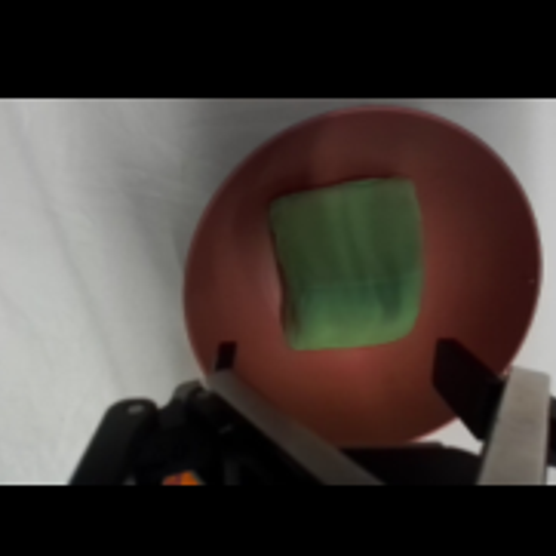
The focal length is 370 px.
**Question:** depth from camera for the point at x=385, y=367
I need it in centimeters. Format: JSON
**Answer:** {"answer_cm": 23.4}

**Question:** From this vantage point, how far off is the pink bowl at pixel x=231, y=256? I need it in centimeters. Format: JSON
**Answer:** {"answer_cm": 20.6}

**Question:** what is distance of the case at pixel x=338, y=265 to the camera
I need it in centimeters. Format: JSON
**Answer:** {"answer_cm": null}

